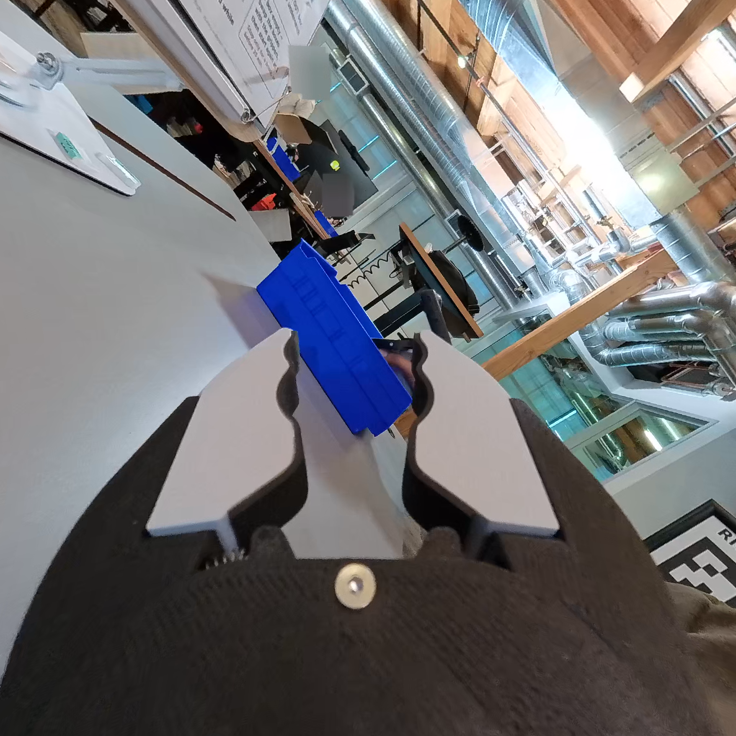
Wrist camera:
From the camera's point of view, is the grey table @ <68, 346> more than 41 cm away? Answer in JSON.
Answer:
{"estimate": false}
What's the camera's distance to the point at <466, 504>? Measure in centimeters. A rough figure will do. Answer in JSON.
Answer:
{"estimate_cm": 7}
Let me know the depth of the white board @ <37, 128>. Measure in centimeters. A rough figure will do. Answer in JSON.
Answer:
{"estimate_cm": 25}
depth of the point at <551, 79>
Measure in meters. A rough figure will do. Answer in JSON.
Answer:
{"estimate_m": 2.26}
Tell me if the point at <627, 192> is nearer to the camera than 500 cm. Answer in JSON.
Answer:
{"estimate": true}
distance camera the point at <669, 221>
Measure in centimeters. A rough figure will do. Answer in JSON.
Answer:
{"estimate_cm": 227}
